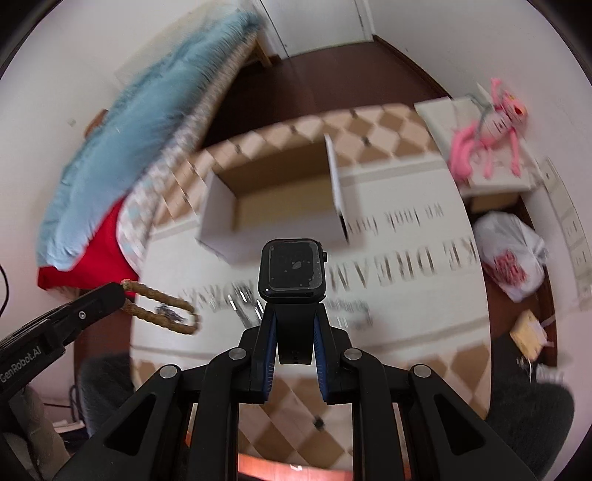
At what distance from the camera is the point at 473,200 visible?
51.9cm

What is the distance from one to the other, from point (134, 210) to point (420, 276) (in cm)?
59.9

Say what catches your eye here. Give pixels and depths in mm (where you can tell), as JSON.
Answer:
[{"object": "white plastic bag", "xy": [513, 255]}, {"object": "black smartwatch", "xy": [294, 272], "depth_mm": 116}]

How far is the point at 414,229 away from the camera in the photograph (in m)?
0.257

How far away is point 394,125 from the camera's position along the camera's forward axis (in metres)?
0.329

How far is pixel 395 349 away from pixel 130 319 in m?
1.277

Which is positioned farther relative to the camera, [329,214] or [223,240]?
[223,240]

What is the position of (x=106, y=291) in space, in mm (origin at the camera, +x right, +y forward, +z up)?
(-124, 111, -26)

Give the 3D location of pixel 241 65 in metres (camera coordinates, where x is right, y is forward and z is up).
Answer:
(-0.309, 0.980, 1.094)

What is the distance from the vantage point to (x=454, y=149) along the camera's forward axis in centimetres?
51.0

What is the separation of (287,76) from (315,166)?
1.689 metres

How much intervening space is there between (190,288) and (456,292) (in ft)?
1.230

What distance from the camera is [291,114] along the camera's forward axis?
1166 mm

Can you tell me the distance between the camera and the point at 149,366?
0.305 m

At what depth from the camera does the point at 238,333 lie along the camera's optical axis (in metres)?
0.281

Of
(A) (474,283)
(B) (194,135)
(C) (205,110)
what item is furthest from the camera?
(C) (205,110)

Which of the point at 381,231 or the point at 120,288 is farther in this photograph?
the point at 381,231

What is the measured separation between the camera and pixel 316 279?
0.113m
